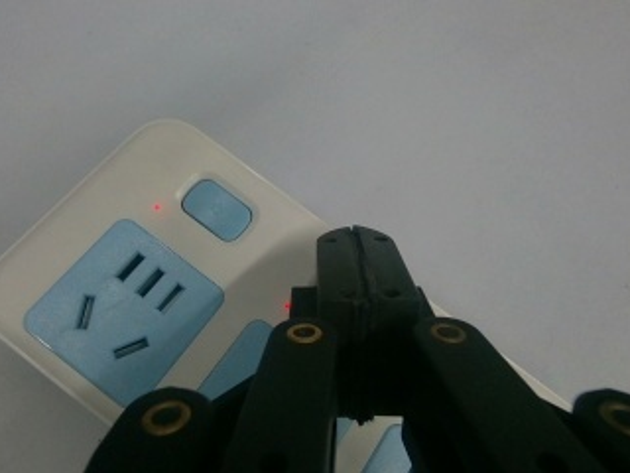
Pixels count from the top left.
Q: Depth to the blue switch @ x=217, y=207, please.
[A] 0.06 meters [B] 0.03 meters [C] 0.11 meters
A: C
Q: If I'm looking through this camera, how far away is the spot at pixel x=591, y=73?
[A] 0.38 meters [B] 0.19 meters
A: B
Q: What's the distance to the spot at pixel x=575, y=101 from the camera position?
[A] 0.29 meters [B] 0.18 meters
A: B
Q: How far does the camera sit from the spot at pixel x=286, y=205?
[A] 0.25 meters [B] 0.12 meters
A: B
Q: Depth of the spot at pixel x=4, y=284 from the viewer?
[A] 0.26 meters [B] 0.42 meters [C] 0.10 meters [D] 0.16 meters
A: C
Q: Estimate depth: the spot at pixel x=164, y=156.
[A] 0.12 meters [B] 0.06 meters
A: A
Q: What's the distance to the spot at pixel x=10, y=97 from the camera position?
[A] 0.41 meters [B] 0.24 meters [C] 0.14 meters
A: C
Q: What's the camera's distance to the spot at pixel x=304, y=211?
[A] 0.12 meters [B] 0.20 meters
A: A
